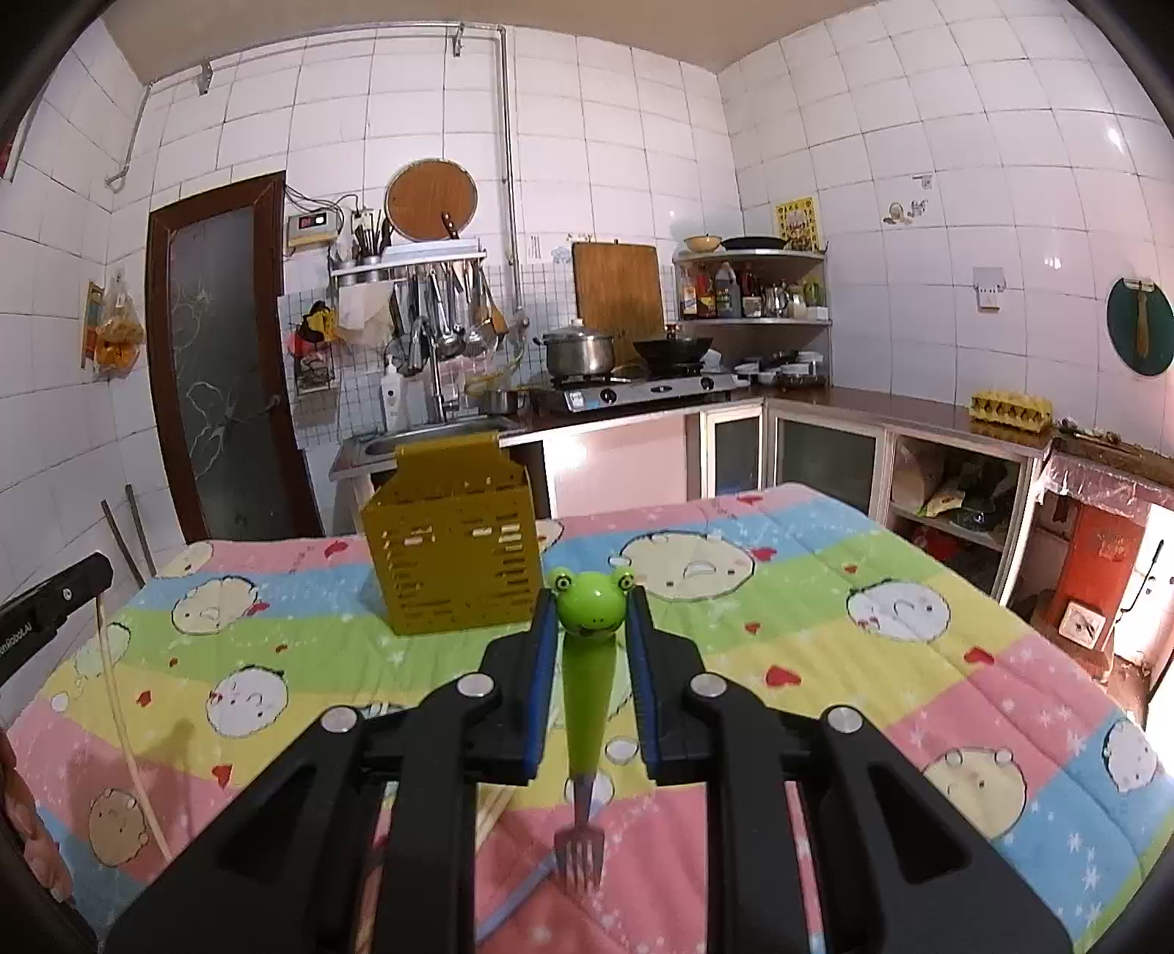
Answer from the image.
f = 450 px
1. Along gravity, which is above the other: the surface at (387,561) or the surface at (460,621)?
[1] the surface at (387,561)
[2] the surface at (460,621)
[1]
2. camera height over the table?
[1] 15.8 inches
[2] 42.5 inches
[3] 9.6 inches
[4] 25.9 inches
[3]
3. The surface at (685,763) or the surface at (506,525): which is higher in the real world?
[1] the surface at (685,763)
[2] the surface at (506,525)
[1]
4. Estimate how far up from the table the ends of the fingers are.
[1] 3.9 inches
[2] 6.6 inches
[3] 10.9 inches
[2]
